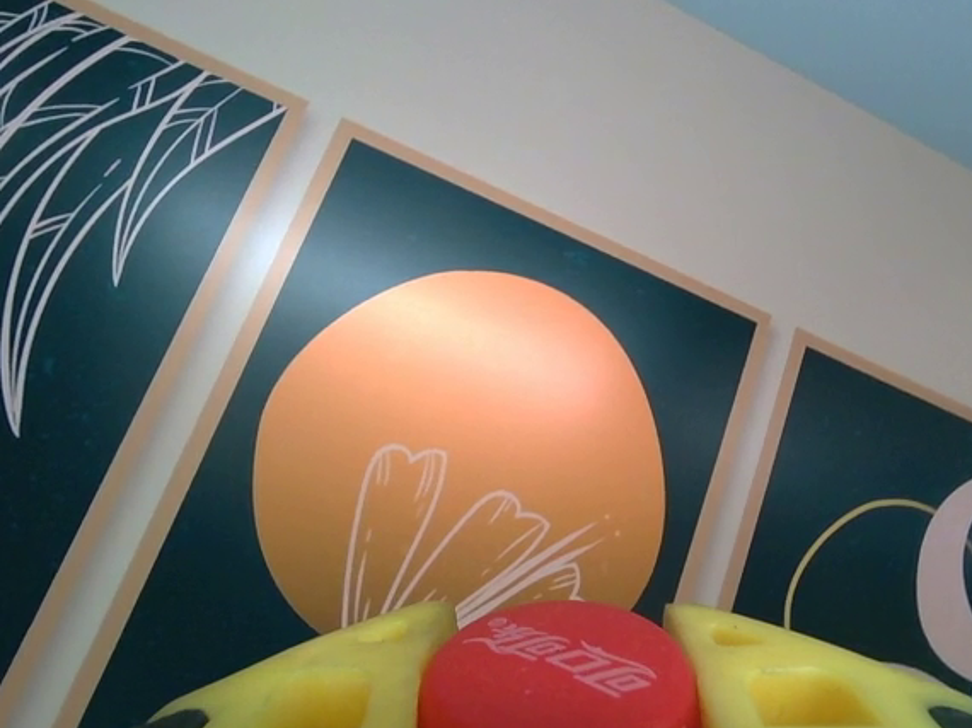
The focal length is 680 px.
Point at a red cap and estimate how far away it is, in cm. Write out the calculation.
Pixel: (570, 696)
Edge pixels: (420, 696), (698, 696)
Size in the image = 698 - 420 = 278 px
Physical size ~ 2.9 cm
Distance from the camera = focal length * physical size / size in the image = 680 * 2.9 / 278 = 7.1 cm
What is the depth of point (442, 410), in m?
0.425
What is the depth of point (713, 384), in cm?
47.5
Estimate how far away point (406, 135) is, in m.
0.443
